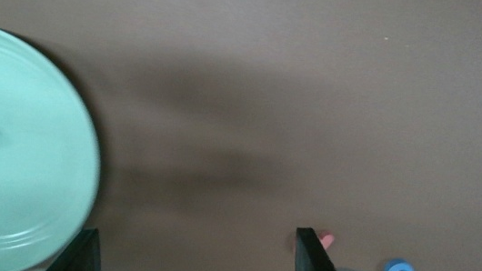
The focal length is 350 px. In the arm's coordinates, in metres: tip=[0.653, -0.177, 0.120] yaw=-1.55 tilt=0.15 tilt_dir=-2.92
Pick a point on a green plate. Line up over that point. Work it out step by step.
Green plate: at (8, 200)
Spot straight below the gripper: (202, 145)
Offset right in the picture ≈ -0.157 m
Offset up in the picture ≈ -0.040 m
Picture right, in the arm's axes = (cos(yaw), sin(yaw)) = (cos(-1.55), sin(-1.55)) = (0.021, -1.000)
Picture up, in the arm's axes = (-sin(yaw), cos(yaw)) = (1.000, 0.021)
Move = offset right * picture right + offset up * picture up = -0.157 * (0.021, -1.000) + (-0.040) * (1.000, 0.021) = (-0.043, 0.156) m
Target = tip + move = (0.653, -0.177) + (-0.043, 0.156) = (0.610, -0.021) m
Length of the move = sqrt((-0.043)^2 + 0.156^2) = 0.162 m
Lined up already (within 0.02 m)? 0.162 >= 0.02, so no
